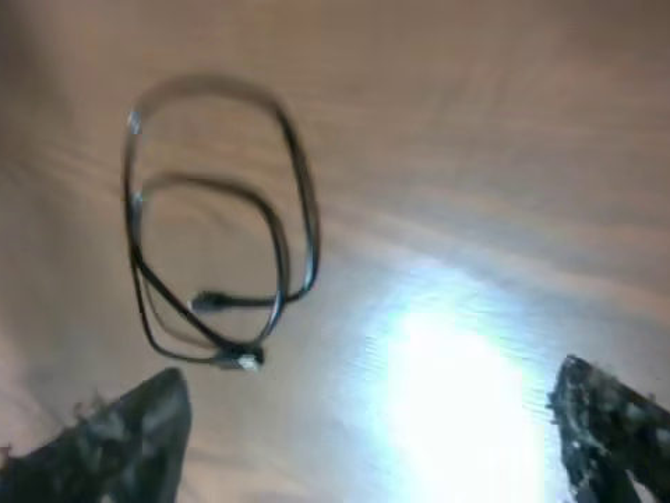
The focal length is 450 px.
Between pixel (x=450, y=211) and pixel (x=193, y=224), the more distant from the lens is pixel (x=193, y=224).
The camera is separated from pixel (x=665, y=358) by 191 mm.
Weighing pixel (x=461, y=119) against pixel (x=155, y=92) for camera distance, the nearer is pixel (x=461, y=119).
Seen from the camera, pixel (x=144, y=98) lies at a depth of 304 mm.
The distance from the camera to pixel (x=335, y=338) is 276 mm.
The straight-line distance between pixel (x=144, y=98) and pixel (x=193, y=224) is 88 mm.
